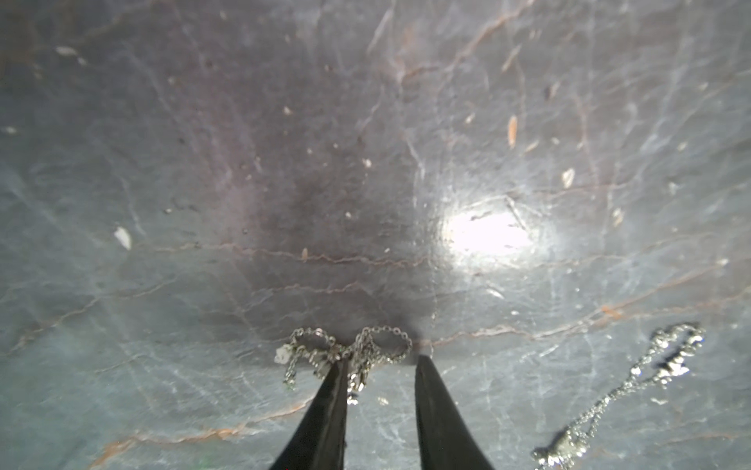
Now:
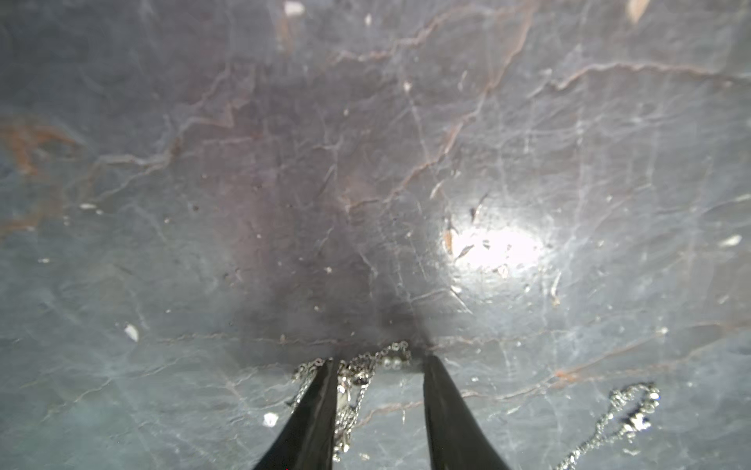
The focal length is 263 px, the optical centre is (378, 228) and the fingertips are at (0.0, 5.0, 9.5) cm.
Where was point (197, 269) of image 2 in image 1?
[207, 153]
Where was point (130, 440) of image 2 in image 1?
[120, 376]
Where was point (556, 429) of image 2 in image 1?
[589, 374]
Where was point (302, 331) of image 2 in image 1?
[329, 245]
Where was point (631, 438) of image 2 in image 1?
[665, 384]
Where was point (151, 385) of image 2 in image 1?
[145, 308]
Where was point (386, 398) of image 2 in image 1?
[414, 333]
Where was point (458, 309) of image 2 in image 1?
[511, 224]
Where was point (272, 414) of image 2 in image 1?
[285, 348]
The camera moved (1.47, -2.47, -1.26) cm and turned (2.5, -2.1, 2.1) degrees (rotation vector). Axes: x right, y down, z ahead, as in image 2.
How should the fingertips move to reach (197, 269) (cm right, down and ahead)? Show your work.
In image 1: (207, 153)
Lens distortion: small
Corrected for the turn = (207, 153) rotated by (-2.5, 2.1, -2.1) degrees = (220, 173)
Parallax in y = 173 - 269 = -96 px
Pixels from centre = 173 - 228 = -55 px
Depth = (focal length * move down - pixels from centre * move ahead) / parallax = (263 * (-2.47) - (-55) * (-1.26)) / (-96) = (-649.61 - 69.3) / (-96) = -718.91 / (-96) = 7.5 cm
Right of the camera = (x - centre x) * depth / focal length = (197 - 378) * 7.5 / 263 = -5.2 cm
Down from the camera = (y - centre y) * depth / focal length = (269 - 228) * 7.5 / 263 = 1.2 cm
Offset = (right, down, depth) - fingertips = (-5.2, 1.2, 7.5) - (0.0, 5.0, 9.5) = (-5.2, -3.8, -2.0) cm
Between the fingers? no
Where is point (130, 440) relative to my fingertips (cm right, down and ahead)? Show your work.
In image 1: (120, 376)
Lens distortion: small, but non-square pixels can throw off triangulation
Depth ~ 11.0 cm
Right of the camera ~ -10.4 cm
Down from the camera ~ 8.3 cm
Offset = (right, down, depth) - fingertips = (-10.4, 8.3, 11.0) - (0.0, 5.0, 9.5) = (-10.4, 3.3, 1.5) cm
Between the fingers? no
